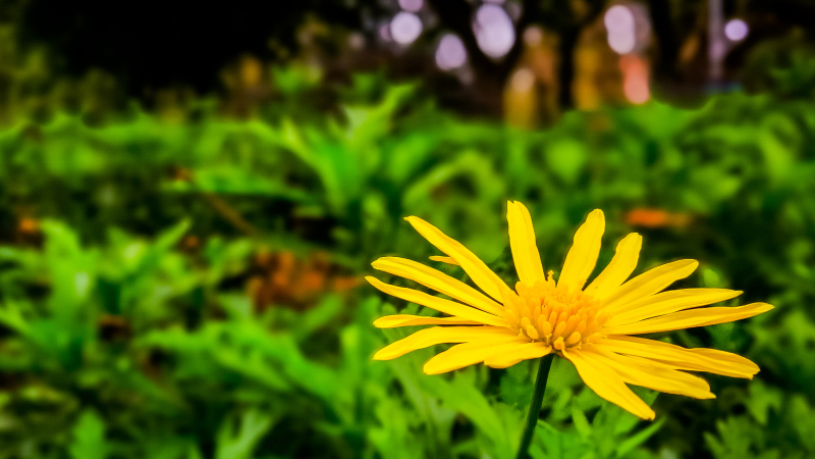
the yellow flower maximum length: 5.1 cm.
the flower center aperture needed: 1.3 cm.
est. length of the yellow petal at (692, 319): 2.1 cm.
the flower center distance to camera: 9.0 cm.
